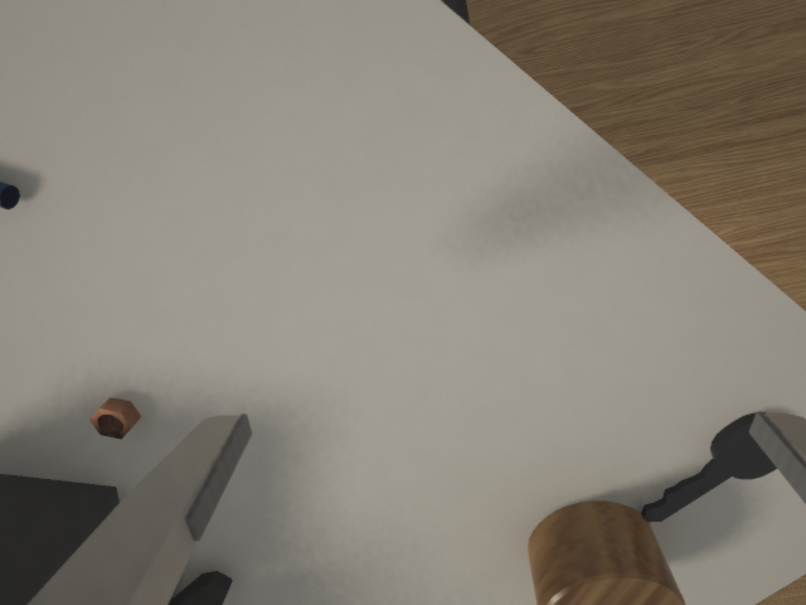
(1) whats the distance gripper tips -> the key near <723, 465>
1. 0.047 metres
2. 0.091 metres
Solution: 2.
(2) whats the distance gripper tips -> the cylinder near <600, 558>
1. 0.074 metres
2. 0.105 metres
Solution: 1.
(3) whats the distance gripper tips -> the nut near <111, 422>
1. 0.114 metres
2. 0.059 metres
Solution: 1.
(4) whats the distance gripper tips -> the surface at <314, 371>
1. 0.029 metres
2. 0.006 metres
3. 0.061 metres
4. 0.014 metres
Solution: 3.
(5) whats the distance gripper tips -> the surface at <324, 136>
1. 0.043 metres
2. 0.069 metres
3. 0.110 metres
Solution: 2.
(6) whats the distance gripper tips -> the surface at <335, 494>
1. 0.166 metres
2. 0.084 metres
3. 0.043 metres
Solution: 2.
